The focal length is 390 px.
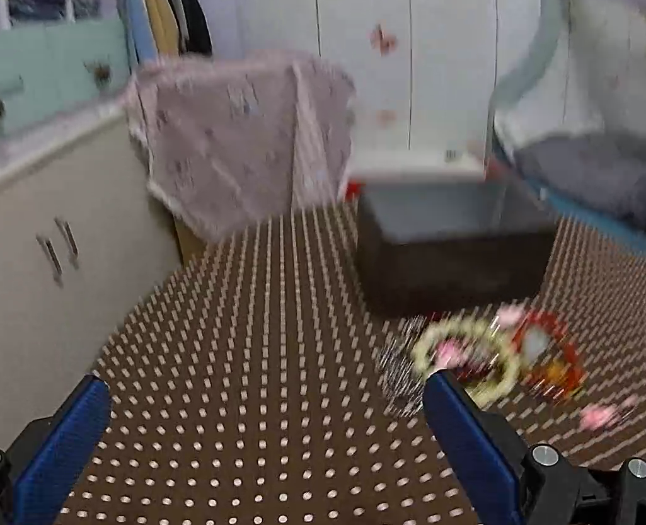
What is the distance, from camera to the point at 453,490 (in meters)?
0.162

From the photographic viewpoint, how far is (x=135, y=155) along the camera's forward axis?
3.110 ft

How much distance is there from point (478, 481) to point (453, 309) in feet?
0.709

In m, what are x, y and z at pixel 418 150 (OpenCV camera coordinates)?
(0.438, -0.501, 1.674)

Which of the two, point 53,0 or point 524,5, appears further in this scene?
point 524,5

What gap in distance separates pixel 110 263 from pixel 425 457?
890 millimetres

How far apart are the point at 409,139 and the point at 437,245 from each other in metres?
1.560

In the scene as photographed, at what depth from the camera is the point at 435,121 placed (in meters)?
1.629

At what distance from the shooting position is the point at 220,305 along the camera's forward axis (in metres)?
0.293

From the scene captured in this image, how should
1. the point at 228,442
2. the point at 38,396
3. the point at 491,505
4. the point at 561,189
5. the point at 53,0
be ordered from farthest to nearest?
the point at 561,189 > the point at 53,0 > the point at 38,396 > the point at 228,442 > the point at 491,505

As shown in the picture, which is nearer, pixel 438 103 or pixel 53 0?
pixel 53 0

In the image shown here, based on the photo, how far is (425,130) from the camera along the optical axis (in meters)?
1.654

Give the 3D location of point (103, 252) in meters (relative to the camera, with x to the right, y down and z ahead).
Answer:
(-0.520, -0.026, 0.824)

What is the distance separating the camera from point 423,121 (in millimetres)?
1634

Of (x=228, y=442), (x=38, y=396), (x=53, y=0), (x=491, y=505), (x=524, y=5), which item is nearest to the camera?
(x=491, y=505)

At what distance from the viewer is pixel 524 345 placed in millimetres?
237

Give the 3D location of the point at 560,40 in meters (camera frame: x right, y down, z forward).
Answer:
(1.136, -1.002, 1.324)

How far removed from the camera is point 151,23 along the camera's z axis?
3.242ft

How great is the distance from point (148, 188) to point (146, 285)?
0.922ft

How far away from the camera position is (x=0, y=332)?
0.495 m

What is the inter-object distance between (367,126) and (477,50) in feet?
2.083

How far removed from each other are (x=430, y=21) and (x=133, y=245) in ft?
4.767

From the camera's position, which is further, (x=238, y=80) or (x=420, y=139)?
(x=420, y=139)
